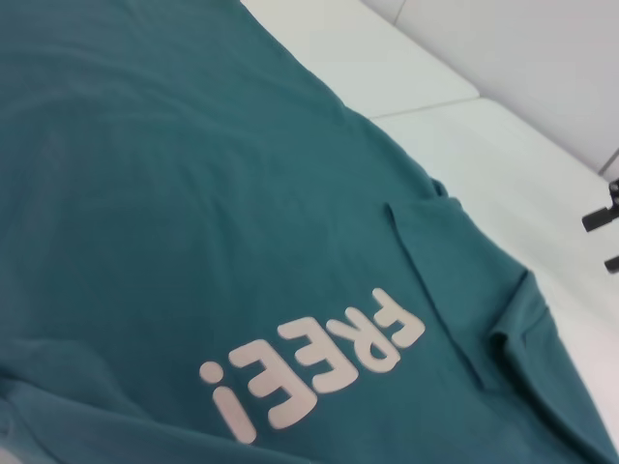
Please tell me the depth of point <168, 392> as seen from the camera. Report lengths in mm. approx. 308 mm
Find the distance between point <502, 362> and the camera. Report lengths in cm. approx. 41.9 cm
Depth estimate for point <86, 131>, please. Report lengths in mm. approx. 442 mm
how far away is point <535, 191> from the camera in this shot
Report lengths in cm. approx. 66.9 cm
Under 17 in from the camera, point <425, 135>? no
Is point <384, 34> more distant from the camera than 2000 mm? no
